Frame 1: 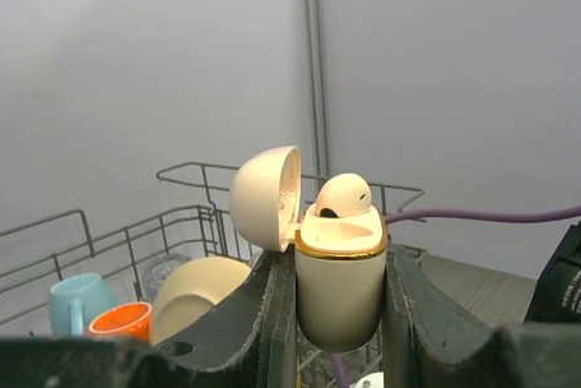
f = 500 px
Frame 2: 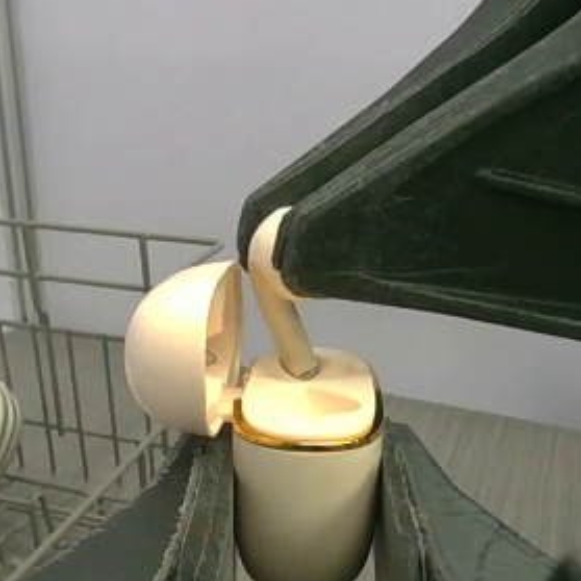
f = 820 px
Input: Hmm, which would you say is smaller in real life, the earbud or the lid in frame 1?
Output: the earbud
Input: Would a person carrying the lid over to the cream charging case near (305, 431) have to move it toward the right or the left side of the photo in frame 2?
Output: right
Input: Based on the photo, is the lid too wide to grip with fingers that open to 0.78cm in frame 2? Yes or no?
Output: yes
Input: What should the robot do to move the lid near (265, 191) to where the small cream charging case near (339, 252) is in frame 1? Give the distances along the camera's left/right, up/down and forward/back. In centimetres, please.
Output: right 1.8cm, down 1.3cm and back 1.0cm
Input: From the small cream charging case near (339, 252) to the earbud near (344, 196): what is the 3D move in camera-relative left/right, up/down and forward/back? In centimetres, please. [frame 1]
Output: right 0.1cm, up 1.2cm and forward 1.9cm
